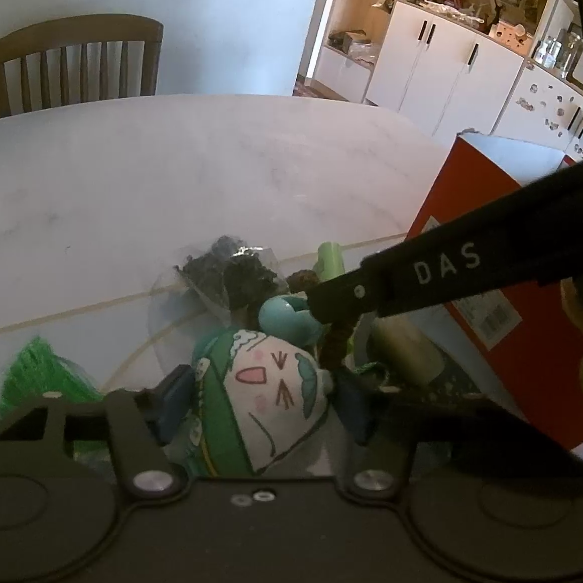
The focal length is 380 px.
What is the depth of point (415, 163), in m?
0.42
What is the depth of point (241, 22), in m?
0.96
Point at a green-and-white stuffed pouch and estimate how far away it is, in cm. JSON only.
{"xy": [260, 388], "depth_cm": 12.8}
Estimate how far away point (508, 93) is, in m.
1.48
